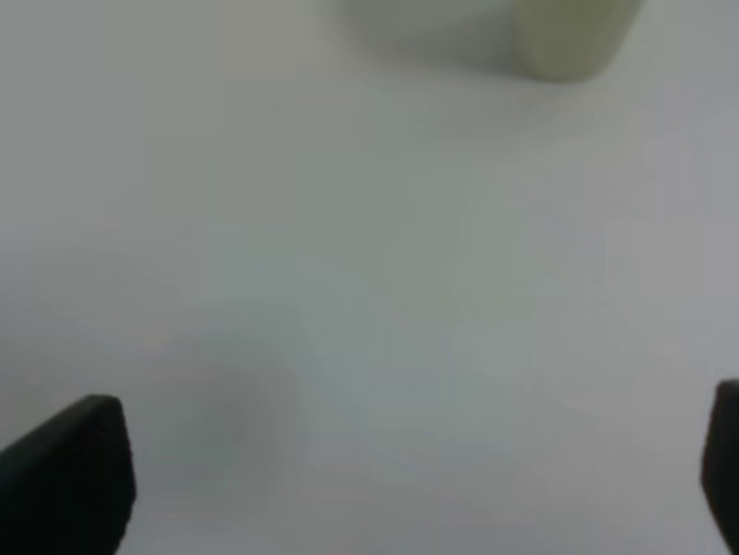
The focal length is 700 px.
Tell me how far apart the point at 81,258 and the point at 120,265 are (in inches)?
0.77

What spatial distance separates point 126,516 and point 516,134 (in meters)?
0.243

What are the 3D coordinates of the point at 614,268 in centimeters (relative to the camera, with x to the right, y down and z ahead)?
(9.8, -0.5, 28.9)

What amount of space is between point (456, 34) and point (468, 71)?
20mm

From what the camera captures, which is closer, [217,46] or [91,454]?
[91,454]

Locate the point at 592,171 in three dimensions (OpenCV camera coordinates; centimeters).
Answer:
(9.3, -4.7, 30.2)

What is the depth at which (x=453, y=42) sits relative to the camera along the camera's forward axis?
0.328m

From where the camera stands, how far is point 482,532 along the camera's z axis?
0.265m

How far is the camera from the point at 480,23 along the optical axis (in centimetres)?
32.9

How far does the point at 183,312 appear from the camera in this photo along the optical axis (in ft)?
1.008

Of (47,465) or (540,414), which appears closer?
(47,465)

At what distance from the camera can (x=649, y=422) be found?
27.0 centimetres

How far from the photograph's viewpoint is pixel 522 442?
10.76 inches

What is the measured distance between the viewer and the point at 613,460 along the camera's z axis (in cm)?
26.7

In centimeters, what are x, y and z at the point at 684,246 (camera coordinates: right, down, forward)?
(12.6, -1.4, 28.8)

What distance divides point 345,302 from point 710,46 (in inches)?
7.69

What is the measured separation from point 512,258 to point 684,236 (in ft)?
0.228

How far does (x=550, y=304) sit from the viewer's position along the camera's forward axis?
11.33 inches

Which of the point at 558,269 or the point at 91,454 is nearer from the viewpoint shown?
the point at 91,454

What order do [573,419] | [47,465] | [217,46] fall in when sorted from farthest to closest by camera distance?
[217,46]
[573,419]
[47,465]

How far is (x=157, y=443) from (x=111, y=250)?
0.091 meters

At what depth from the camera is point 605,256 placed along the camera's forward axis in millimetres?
291

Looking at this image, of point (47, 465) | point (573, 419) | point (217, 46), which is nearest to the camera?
point (47, 465)
